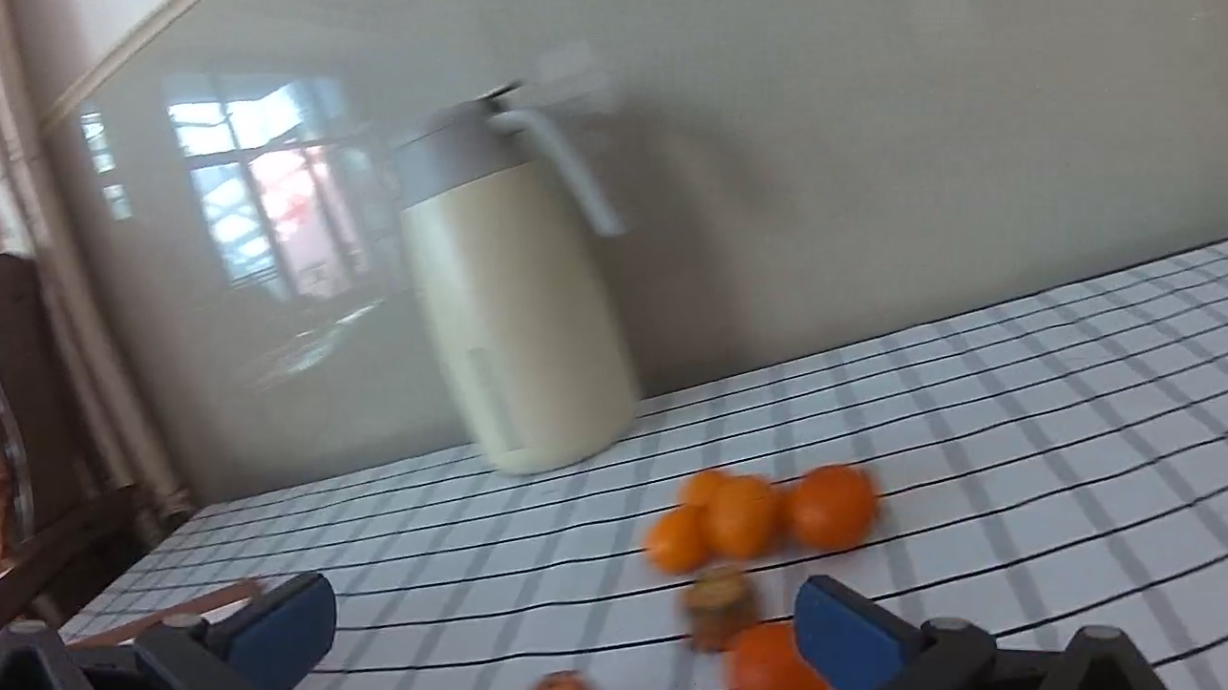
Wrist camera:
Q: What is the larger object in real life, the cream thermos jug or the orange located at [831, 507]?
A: cream thermos jug
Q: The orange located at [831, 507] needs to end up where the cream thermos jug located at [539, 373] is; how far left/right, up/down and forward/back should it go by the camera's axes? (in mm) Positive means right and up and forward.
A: [-134, 67, 204]
